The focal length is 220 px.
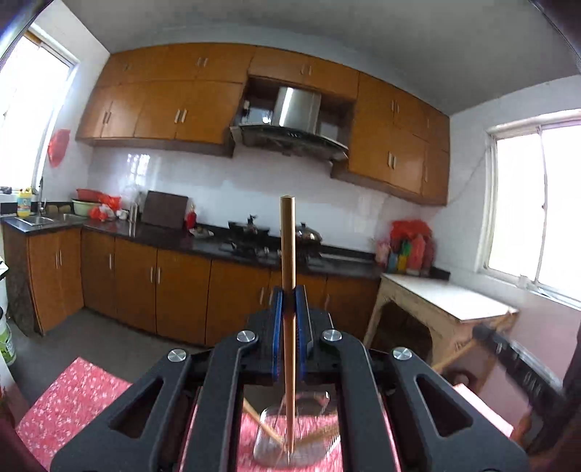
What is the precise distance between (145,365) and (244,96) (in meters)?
2.04

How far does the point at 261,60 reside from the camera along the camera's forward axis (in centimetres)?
137.0

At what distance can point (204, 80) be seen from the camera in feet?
4.37

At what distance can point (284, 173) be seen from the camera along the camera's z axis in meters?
1.87

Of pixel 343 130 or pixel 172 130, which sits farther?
pixel 343 130

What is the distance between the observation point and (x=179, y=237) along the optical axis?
59.05 inches

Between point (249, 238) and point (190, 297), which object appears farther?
point (249, 238)

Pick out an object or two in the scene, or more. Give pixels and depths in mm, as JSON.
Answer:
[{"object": "kitchen counter", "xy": [218, 250], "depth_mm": 1394}]

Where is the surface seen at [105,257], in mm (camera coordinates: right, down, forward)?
(-1311, 156, 1189)

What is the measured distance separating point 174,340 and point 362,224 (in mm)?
1876

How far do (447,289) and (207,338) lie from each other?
1681 mm

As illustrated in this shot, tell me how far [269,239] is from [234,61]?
1.51 m

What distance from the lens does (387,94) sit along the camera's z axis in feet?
5.05

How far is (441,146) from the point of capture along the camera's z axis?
5.488ft

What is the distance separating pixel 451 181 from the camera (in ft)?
5.52

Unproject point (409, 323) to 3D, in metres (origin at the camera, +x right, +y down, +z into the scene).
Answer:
(0.920, 0.672, 1.456)
